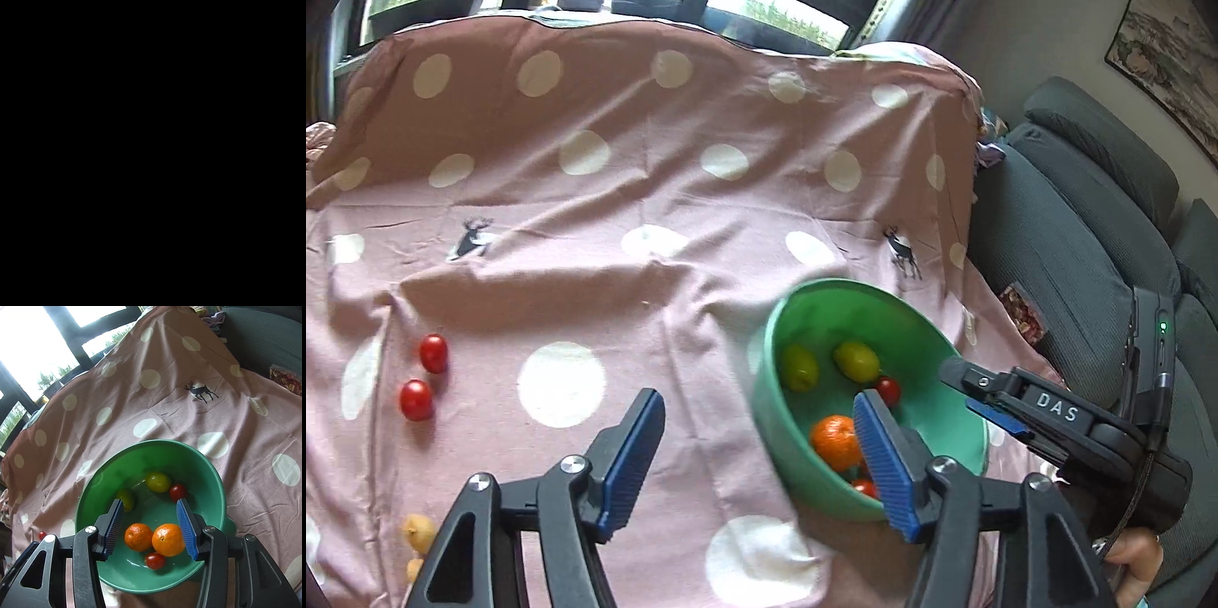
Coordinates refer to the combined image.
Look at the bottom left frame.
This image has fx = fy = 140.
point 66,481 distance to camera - 0.367 metres
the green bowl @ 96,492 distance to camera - 0.220 metres
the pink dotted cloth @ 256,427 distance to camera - 0.246 metres
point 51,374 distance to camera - 0.837 metres
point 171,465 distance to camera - 0.227 metres
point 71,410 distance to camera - 0.461 metres
